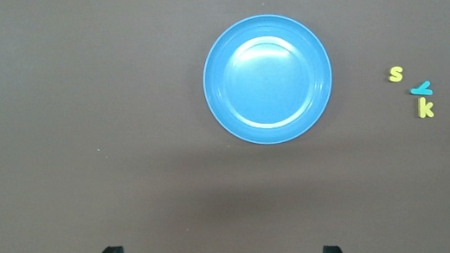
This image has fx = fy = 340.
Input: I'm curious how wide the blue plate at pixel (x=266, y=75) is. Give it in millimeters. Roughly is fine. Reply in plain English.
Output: The blue plate at pixel (x=266, y=75) measures 196 millimeters across.
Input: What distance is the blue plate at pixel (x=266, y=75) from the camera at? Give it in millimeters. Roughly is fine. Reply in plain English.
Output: Measured from the camera, the blue plate at pixel (x=266, y=75) is 529 millimeters away.
